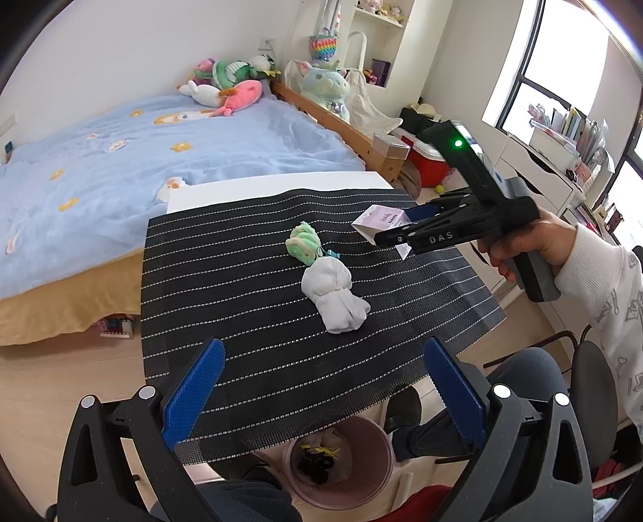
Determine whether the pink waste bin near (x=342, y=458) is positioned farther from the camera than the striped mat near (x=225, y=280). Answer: Yes.
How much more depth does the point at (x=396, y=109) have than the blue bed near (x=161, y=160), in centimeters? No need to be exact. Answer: Something like 89 cm.
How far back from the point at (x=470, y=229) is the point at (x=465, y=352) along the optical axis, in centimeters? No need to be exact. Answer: Approximately 63 cm.
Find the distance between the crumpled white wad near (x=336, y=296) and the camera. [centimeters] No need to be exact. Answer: I'd say 21 cm.
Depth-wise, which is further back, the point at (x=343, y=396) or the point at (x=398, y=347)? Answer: The point at (x=398, y=347) sits farther back.
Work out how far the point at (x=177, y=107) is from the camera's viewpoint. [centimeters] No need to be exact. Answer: Its depth is about 84 cm.
